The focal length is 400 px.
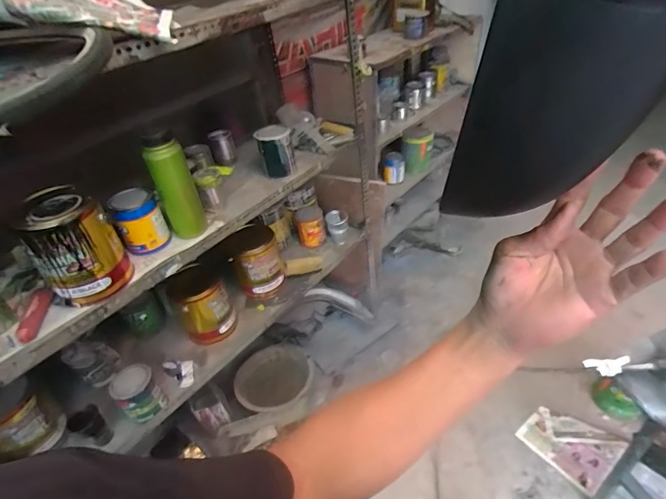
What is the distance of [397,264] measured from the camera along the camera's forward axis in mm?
2122

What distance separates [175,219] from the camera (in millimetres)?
1005

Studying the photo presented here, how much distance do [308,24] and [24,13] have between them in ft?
3.517

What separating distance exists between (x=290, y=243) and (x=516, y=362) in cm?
131.8

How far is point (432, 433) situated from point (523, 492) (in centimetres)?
123.9

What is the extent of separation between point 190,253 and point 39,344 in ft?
1.131

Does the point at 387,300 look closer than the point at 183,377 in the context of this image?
No

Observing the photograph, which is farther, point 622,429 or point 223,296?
point 622,429

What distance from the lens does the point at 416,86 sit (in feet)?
5.930

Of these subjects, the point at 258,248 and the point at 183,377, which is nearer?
the point at 183,377

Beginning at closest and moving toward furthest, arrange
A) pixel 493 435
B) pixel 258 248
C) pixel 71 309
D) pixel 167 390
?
pixel 71 309
pixel 167 390
pixel 258 248
pixel 493 435

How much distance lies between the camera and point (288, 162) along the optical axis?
1.187 m

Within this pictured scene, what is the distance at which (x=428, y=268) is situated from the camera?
2060mm

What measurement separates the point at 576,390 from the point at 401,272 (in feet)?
2.920

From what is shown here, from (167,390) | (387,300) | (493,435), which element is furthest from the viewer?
(387,300)

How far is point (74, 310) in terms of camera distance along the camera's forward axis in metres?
0.860

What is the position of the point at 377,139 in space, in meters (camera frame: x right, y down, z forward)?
(0.178, -0.439, 1.607)

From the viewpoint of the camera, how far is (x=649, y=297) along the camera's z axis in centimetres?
178.1

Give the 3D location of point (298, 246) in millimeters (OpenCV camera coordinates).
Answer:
(-133, -11, 1566)

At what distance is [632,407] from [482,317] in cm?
144.7

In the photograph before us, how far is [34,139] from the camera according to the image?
1126 millimetres

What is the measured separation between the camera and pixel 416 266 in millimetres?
2091

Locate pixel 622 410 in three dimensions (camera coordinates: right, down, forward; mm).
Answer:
(996, 557, 1388)
